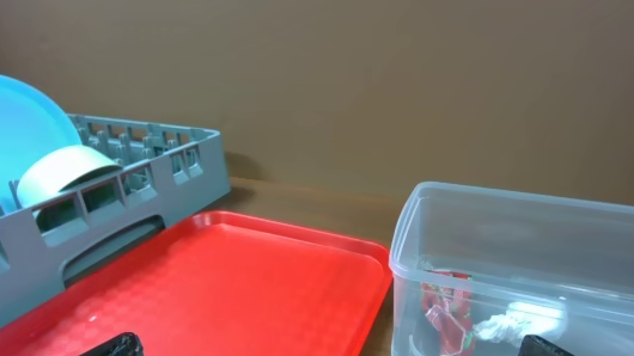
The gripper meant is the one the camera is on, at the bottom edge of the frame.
Give the distance from the end effector fingertips to the tub at pixel column 549, row 283. Report lengths in centimetres. 40.5
